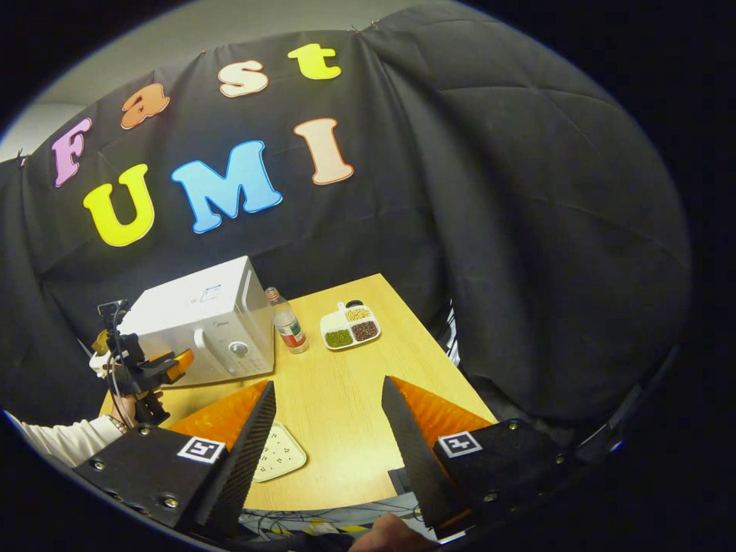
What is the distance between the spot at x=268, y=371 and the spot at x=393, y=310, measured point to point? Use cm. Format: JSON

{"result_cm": 39.7}

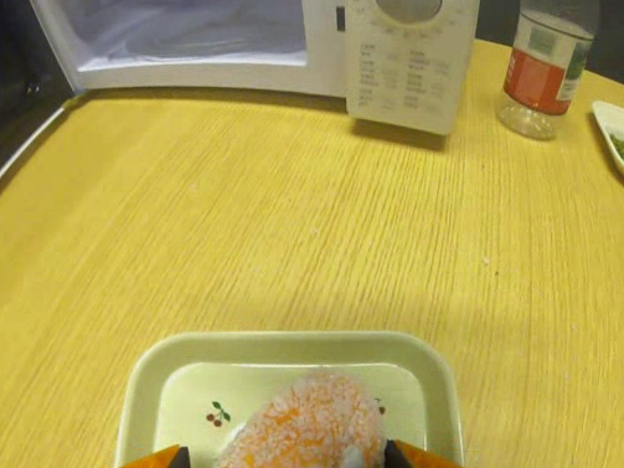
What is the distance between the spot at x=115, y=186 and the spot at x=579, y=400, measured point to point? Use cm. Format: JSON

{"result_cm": 34.9}

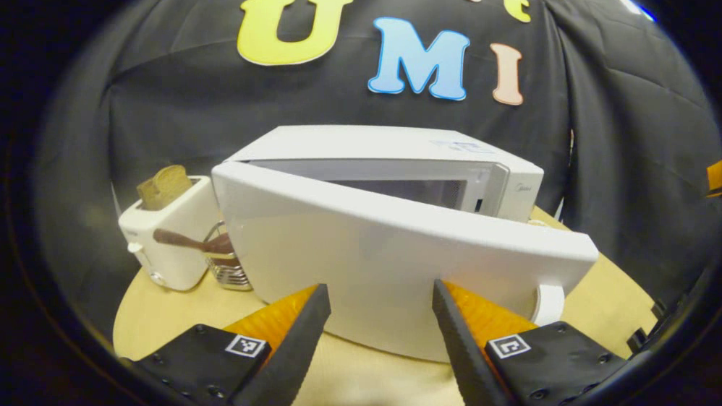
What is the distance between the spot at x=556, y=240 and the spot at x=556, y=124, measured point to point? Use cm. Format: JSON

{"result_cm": 109.2}

